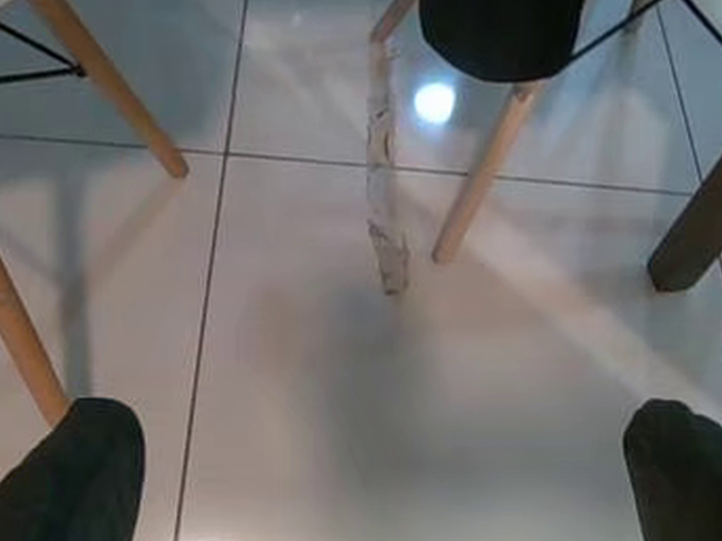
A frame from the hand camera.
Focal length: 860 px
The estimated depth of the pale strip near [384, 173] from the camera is 94.8 cm.
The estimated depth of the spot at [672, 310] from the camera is 89.9 cm.
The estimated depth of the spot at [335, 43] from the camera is 105.1 cm.
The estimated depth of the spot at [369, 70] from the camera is 103.5 cm.
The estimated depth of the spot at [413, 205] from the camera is 93.2 cm.
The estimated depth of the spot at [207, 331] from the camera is 81.6 cm.
